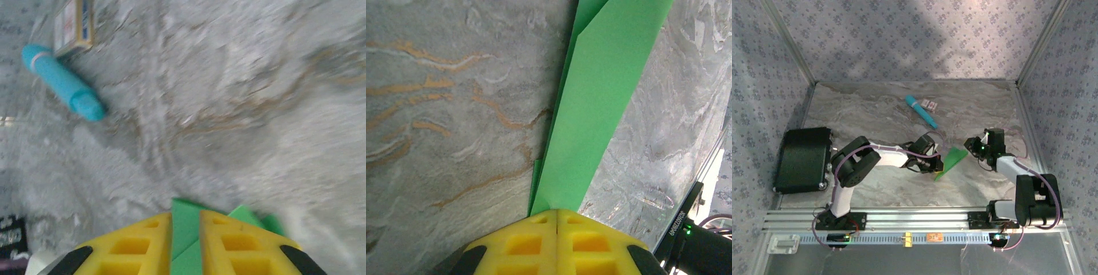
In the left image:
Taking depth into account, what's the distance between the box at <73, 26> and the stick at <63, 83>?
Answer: 7.1 centimetres
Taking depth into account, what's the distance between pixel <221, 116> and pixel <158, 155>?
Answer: 6.9 centimetres
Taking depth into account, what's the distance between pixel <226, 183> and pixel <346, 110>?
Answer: 7.5 centimetres
